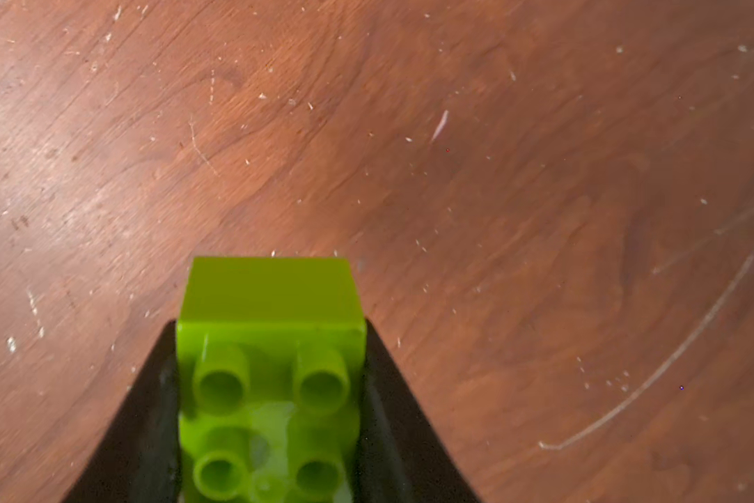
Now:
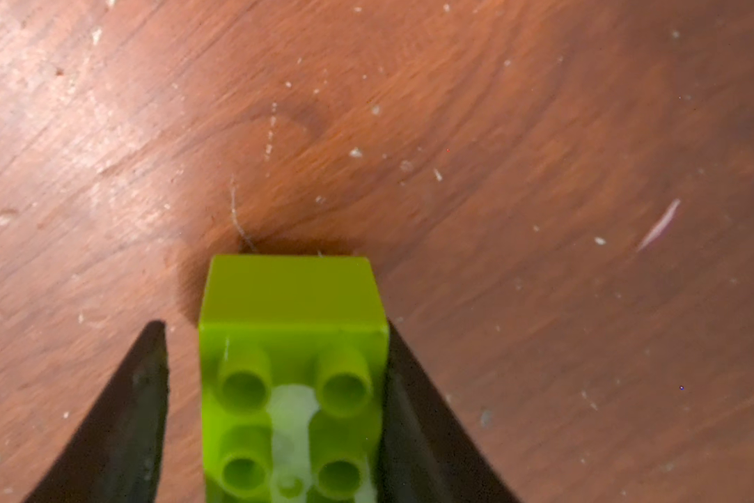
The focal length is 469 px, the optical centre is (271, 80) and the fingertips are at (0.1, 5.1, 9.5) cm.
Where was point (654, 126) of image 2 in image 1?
[425, 68]
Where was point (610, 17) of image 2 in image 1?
[391, 9]
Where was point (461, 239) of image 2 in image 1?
[328, 145]
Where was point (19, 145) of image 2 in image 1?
[62, 106]
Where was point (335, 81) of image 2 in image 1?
[246, 55]
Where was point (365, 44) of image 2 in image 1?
[261, 32]
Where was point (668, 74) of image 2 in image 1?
[427, 38]
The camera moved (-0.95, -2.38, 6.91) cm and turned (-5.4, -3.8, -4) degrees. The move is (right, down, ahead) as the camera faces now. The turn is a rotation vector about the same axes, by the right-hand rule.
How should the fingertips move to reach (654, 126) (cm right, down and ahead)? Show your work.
Same point in image 1: (425, 68)
Lens distortion: small
Corrected for the turn = (425, 68) rotated by (5.4, 3.8, 4) degrees = (463, 35)
Disparity in x = 463 − 654 = -191 px
Pixels from centre = 463 − 271 = 192 px
Depth = (focal length × move right − pixels from centre × move ahead) / disparity = (469 × (-0.95) − 192 × 6.91) / (-191) = (-445.55 − 1326.72) / (-191) = -1772.27 / (-191) = 9.3 cm
Right of the camera = (x − centre x) × depth / focal length = (654 − 271) × 9.3 / 469 = 7.6 cm
Down from the camera = (y − centre y) × depth / focal length = (126 − 80) × 9.3 / 469 = 0.9 cm
From the fingertips = (right, down, depth) − fingertips = (7.6, 0.9, 9.3) − (0.1, 5.1, 9.5) = (7.5, -4.2, -0.2) cm
If I closed now, would that point be between the fingertips? no
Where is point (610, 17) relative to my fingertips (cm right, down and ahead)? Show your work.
Same point in image 1: (391, 9)
Lens distortion: small
Corrected for the turn = (391, 9) rotated by (5.4, 3.8, 4) degrees = (434, -29)
Disparity in x = 434 − 610 = -176 px
Pixels from centre = 434 − 271 = 163 px
Depth = (focal length × move right − pixels from centre × move ahead) / disparity = (469 × (-0.95) − 163 × 6.91) / (-176) = (-445.55 − 1126.33) / (-176) = -1571.88 / (-176) = 8.9 cm
Right of the camera = (x − centre x) × depth / focal length = (610 − 271) × 8.9 / 469 = 6.4 cm
Down from the camera = (y − centre y) × depth / focal length = (17 − 80) × 8.9 / 469 = -1.2 cm
From the fingertips = (right, down, depth) − fingertips = (6.4, -1.2, 8.9) − (0.1, 5.1, 9.5) = (6.3, -6.3, -0.6) cm
If I closed now, would that point be between the fingertips? no
